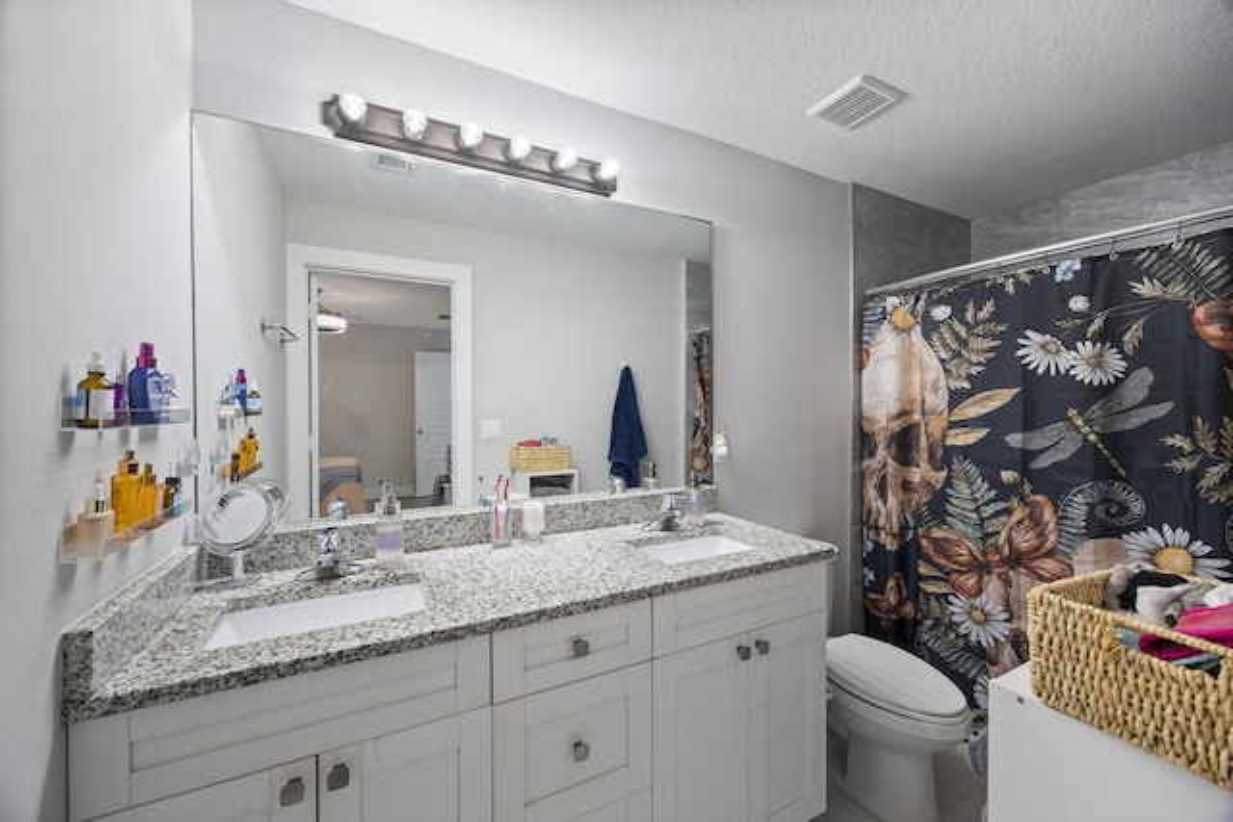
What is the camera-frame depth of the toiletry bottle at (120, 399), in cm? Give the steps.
Opposite edges: (120, 373), (121, 425)
Actual size across the line of sight ≈ 8.9 cm
Apparent size = √((121 − 120)² + (425 − 373)²) = 52 px
Focal length ≈ 510 px
Depth = focal length × actual size ÷ apparent size = 510 × 8.9 ÷ 52 = 87.3 cm
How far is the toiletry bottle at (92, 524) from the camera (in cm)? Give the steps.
Opposite edges: (97, 480), (93, 558)
Actual size across the line of sight ≈ 12.0 cm
Apparent size = √((97 − 93)² + (558 − 480)²) = 78 px
Depth = focal length × actual size ÷ apparent size = 510 × 12.0 ÷ 78 = 78.5 cm
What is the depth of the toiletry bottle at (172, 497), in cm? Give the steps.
Opposite edges: (173, 476), (170, 517)
Actual size across the line of sight ≈ 8.3 cm
Apparent size = √((173 − 170)² + (517 − 476)²) = 41 px
Depth = focal length × actual size ÷ apparent size = 510 × 8.3 ÷ 41 = 103.2 cm
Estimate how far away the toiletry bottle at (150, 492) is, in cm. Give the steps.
Opposite edges: (148, 462), (145, 522)
Actual size across the line of sight ≈ 11.2 cm
Apparent size = √((148 − 145)² + (522 − 462)²) = 60 px
Depth = focal length × actual size ÷ apparent size = 510 × 11.2 ÷ 60 = 95.2 cm
